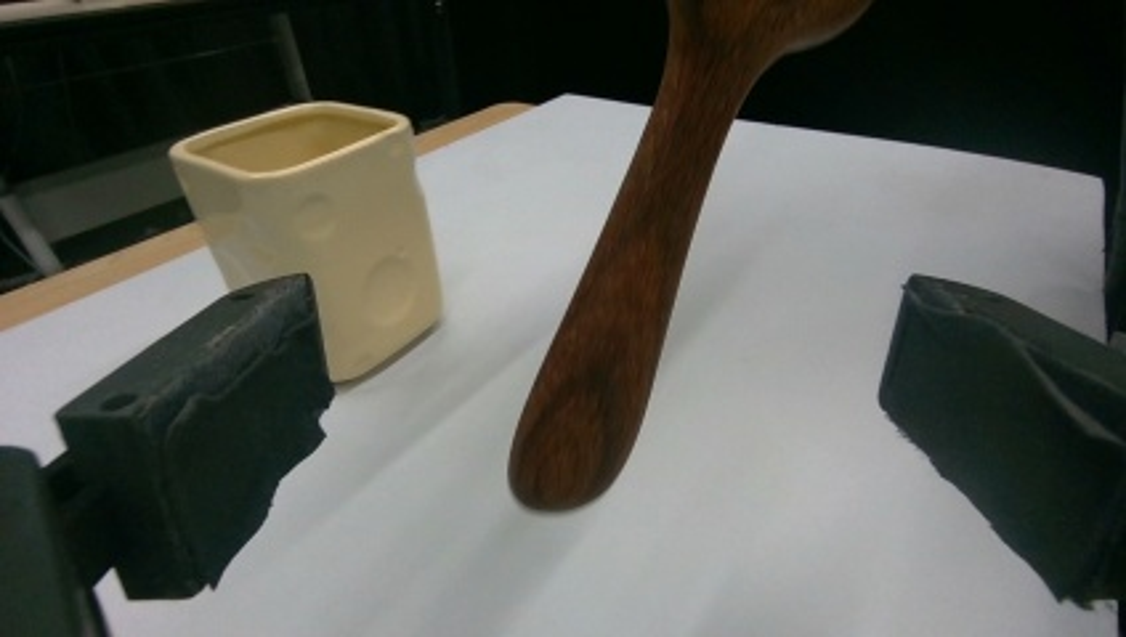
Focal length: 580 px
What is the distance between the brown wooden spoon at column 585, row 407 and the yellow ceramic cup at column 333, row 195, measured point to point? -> 6.4 inches.
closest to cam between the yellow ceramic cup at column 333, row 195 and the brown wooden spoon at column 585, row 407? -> The brown wooden spoon.
